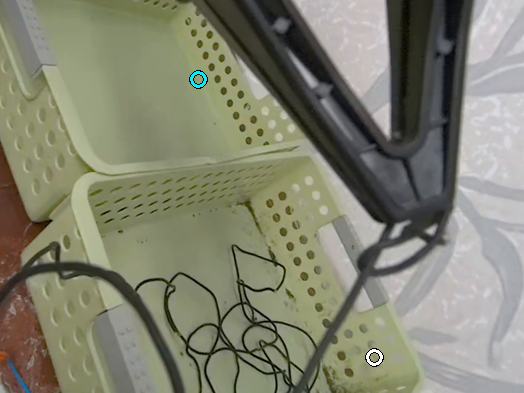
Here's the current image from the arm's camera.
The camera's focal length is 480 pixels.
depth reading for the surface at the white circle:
0.464 metres
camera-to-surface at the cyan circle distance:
0.523 metres
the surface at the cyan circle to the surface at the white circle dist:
0.310 metres
